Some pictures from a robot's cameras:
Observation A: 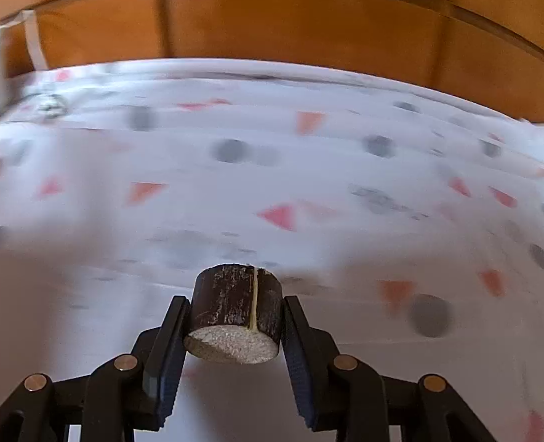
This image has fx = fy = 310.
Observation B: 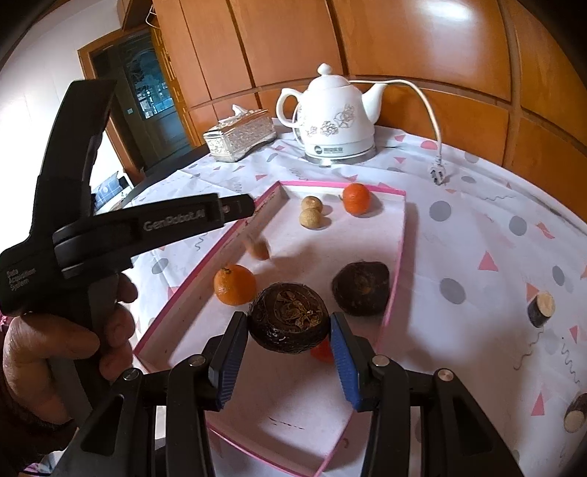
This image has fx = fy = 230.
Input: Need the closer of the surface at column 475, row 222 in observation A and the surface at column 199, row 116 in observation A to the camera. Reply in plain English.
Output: Closer: the surface at column 475, row 222 in observation A
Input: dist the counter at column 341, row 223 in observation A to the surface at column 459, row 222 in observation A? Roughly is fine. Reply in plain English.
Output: Estimated: 11 cm.
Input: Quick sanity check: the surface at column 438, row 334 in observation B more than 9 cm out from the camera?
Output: Yes
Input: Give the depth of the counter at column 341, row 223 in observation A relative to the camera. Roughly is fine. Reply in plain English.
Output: The counter at column 341, row 223 in observation A sits about 21 cm away.
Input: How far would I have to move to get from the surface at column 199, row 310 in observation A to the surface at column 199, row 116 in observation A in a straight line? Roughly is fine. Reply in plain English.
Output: 22 cm or so.
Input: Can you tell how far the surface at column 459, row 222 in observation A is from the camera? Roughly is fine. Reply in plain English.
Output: It's 22 cm away.
